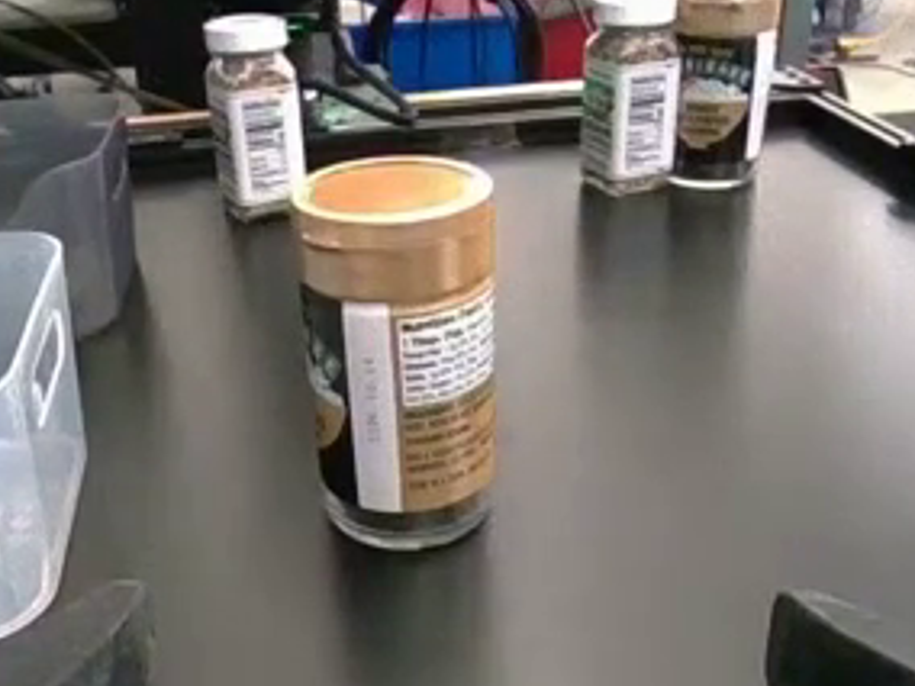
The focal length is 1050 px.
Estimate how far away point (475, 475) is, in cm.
33.6
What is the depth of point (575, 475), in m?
0.367
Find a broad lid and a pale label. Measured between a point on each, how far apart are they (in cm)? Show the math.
Broad lid: pixel (394, 204), depth: about 29.1 cm
Pale label: pixel (417, 378), depth: about 30.6 cm
Difference across the image: about 4.8 cm
Depth difference = 30.6 - 29.1 = 1.5 cm
Straight-line distance = sqrt(difference across the image^2 + depth difference^2) = sqrt(4.8^2 + 1.5^2) = 5.0 cm
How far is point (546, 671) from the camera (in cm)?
28.9
